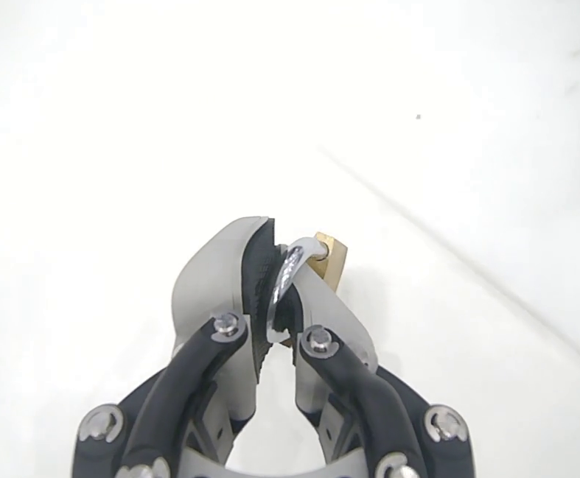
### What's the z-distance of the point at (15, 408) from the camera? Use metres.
0.172 metres

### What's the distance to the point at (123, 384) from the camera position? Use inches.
6.8 inches

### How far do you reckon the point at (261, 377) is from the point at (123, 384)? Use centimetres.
7.1 centimetres

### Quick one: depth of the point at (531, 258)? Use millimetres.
172 millimetres

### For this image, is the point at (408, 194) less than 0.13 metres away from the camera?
no

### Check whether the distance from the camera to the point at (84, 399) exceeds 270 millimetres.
no

